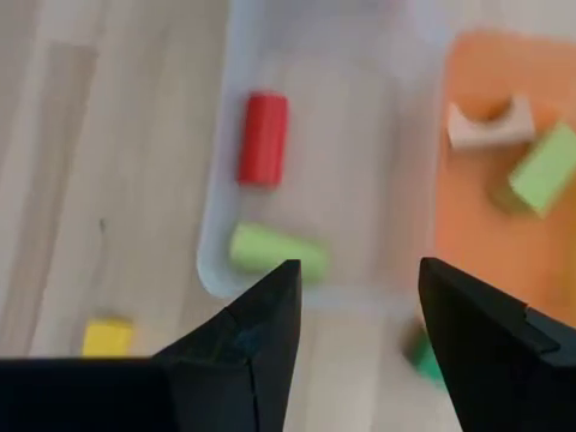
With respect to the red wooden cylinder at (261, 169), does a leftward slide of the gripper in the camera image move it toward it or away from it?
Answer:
toward it
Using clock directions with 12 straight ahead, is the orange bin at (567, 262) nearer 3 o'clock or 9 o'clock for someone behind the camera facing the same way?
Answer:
3 o'clock
